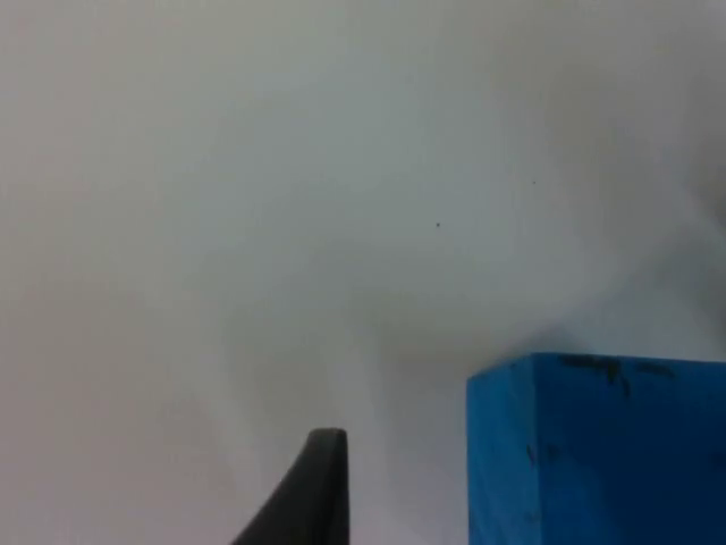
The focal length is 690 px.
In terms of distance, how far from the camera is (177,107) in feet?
0.64

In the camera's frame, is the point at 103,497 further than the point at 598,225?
No

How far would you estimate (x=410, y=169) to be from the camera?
198mm

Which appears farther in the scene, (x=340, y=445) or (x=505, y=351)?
(x=505, y=351)

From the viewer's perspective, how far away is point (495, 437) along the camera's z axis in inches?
6.18

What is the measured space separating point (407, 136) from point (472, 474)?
0.10 metres

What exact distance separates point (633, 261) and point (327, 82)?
101mm

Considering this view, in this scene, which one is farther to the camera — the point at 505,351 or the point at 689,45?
the point at 689,45

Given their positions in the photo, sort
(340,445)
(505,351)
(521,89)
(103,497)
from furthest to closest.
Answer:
(521,89) → (505,351) → (103,497) → (340,445)

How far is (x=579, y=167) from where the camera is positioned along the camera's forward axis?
0.20 metres

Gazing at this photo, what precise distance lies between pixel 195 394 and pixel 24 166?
7.7 centimetres

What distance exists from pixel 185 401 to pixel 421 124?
101mm

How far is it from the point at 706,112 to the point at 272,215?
135 mm

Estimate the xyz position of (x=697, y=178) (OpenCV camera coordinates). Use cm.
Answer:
(9.7, -3.1, 20.7)

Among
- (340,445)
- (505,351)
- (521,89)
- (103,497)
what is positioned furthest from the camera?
(521,89)

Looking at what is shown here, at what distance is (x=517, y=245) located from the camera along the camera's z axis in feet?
0.64

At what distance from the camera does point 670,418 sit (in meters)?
0.14

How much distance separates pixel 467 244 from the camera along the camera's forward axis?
0.636 feet

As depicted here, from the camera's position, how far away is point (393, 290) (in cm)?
18.8

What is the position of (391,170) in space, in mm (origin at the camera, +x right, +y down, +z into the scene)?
(7, -32, 197)

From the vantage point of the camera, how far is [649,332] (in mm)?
193

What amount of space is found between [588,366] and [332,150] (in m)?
0.10

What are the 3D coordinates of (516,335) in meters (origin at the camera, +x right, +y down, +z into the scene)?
(0.040, 0.014, 0.189)
